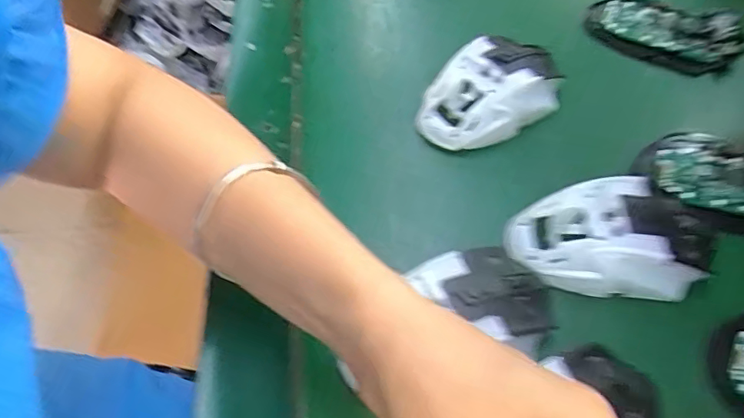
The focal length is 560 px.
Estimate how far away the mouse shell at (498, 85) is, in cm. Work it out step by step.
Edges: (420, 105), (559, 105)
Real size: about 9.8 cm
Size in pixels = 559 - 420 = 139 px
Depth = focal length * real size / size in pixels = 560 * 9.8 / 139 = 39.5 cm
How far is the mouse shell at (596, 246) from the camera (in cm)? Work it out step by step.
Edges: (503, 230), (714, 243)
Real size: about 12.2 cm
Size in pixels = sqrt((714 - 503)^2 + (243 - 230)^2) = 211 px
Depth = focal length * real size / size in pixels = 560 * 12.2 / 211 = 32.4 cm
